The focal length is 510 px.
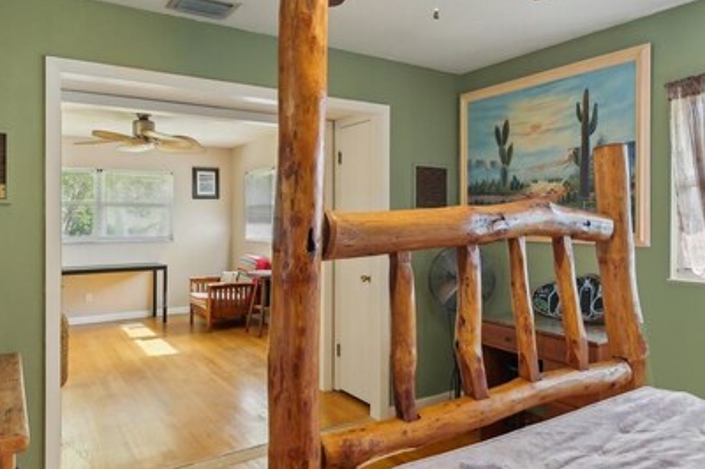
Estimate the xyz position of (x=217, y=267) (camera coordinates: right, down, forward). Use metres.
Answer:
(-1.89, 0.44, 7.39)

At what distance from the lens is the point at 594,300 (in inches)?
110

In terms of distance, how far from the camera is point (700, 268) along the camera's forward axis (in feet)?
8.11

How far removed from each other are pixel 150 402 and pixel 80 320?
3.13 meters

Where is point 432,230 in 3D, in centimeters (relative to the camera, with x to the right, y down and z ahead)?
(18, -1, 116)

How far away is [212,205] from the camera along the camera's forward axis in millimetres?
7320

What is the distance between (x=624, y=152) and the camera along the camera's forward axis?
1639 mm

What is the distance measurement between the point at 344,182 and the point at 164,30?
1615mm

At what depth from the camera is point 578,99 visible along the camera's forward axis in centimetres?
292

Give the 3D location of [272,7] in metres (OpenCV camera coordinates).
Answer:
(-0.41, -1.16, 2.57)

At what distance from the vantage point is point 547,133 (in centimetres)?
312

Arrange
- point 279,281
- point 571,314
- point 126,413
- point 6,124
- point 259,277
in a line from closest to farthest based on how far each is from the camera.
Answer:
point 279,281 < point 571,314 < point 6,124 < point 126,413 < point 259,277

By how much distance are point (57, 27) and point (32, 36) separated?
0.11 metres

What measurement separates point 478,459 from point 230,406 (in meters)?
2.87

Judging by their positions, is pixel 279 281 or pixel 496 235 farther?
pixel 496 235

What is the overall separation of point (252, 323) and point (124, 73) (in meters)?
3.93

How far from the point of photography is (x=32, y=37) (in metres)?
2.35

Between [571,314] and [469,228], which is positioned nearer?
[469,228]

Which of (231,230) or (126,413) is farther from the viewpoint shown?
(231,230)

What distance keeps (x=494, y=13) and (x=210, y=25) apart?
5.02ft

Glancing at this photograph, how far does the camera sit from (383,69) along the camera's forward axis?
3.43 meters

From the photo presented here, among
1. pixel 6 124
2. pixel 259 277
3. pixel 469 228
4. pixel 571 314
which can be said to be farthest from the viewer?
pixel 259 277

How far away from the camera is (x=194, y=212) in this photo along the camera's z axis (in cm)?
719
